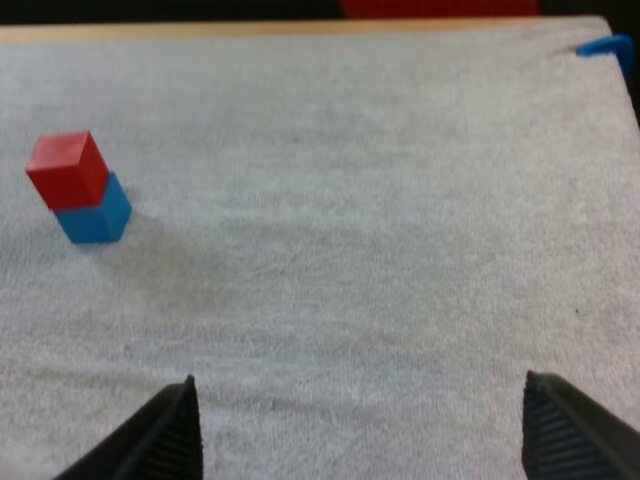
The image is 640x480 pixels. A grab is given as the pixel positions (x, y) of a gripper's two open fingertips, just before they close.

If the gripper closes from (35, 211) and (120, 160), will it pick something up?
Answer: Yes

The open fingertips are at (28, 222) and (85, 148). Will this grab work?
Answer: Yes

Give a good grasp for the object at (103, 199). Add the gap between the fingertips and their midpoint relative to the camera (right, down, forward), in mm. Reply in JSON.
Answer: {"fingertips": [[44, 210], [107, 155]], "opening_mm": 68, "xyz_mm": [-188, -51, 462]}

